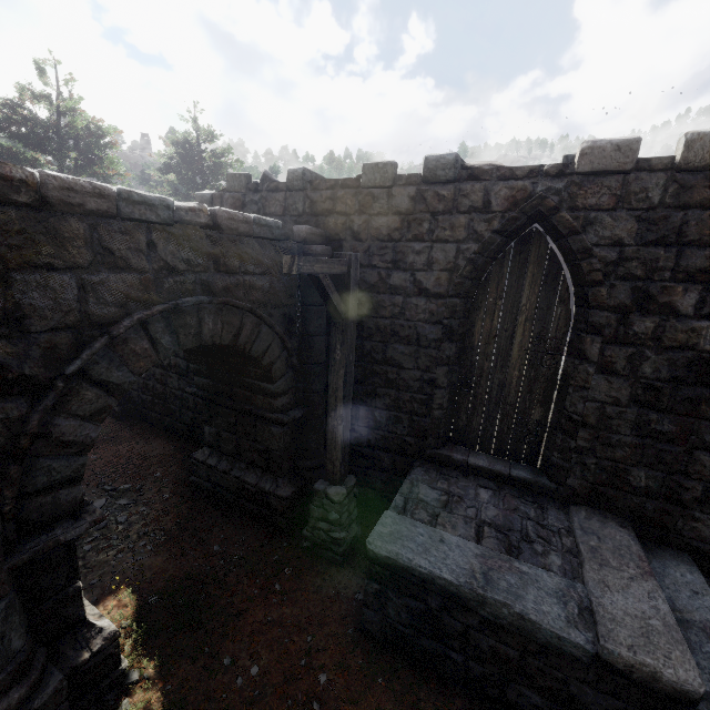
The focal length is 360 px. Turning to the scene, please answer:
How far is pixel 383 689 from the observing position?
403 cm

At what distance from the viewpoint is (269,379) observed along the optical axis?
5547 millimetres

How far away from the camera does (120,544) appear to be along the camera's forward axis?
565 cm

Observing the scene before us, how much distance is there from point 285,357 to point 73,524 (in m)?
3.24

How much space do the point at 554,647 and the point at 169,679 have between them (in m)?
4.08

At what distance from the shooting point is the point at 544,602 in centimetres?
366

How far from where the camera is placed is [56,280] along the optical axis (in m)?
2.92

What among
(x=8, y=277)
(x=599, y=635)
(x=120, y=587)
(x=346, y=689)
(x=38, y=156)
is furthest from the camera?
(x=38, y=156)

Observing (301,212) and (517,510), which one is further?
(301,212)

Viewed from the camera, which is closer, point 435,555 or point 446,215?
point 435,555

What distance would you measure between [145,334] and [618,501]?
6521 millimetres

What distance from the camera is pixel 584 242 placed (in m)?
4.59

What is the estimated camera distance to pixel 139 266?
352 centimetres

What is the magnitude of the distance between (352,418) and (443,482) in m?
1.97

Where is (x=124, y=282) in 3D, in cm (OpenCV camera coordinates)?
(-222, -70, 342)

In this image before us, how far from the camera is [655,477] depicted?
482 cm

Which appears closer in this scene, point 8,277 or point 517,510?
point 8,277

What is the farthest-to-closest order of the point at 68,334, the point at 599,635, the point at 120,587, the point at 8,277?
1. the point at 120,587
2. the point at 599,635
3. the point at 68,334
4. the point at 8,277

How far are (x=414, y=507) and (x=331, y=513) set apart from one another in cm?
138

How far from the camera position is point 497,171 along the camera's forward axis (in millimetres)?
4844

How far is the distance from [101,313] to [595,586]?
5816mm

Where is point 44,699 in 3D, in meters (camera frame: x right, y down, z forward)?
(-2.64, 2.93, 3.02)

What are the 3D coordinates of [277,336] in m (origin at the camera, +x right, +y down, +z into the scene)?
(-1.19, -0.28, 5.48)
